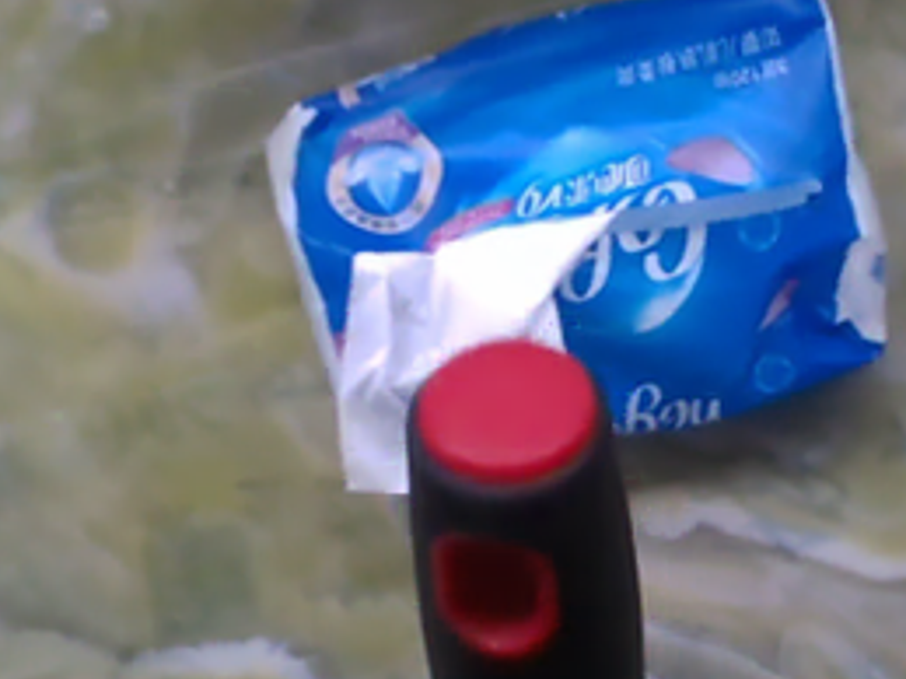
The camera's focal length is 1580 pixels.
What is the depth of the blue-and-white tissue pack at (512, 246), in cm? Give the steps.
Real size ≈ 14.1 cm
Edge pixels: (306, 295), (858, 165)
Size in the image = sqrt((858 - 306)^2 + (295 - 165)^2) = 567 px
Distance from the camera = focal length * real size / size in the image = 1580 * 14.1 / 567 = 39.3 cm
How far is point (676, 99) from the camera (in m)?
0.39
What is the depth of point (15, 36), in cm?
44.2
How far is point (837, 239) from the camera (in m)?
0.38
